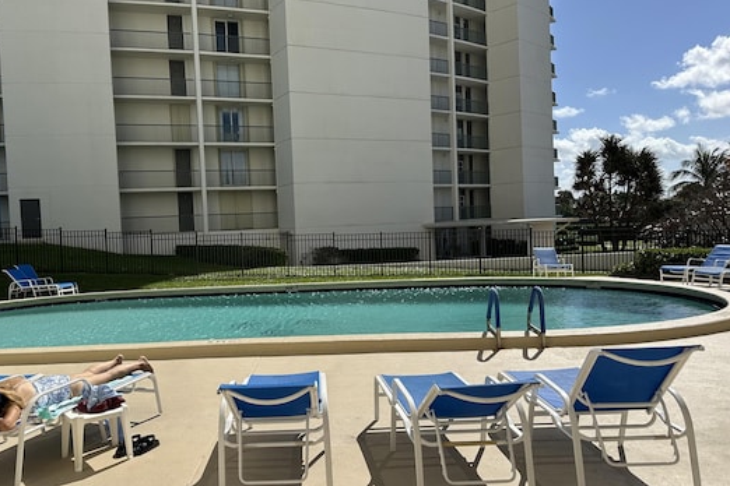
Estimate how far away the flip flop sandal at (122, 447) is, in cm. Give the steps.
Edge pixels: (112, 456), (144, 450)
Actual size ≈ 23.6 cm
Apparent size = √((144 - 112)² + (456 - 450)²) = 33 px
Focal length ≈ 560 px
Depth = focal length · actual size / apparent size = 560 · 23.6 / 33 = 400.5 cm
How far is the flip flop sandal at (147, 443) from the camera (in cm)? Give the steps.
Edge pixels: (132, 444), (159, 444)
Actual size ≈ 21.1 cm
Apparent size = 159 - 132 = 27 px
Depth = focal length · actual size / apparent size = 560 · 21.1 / 27 = 437.6 cm
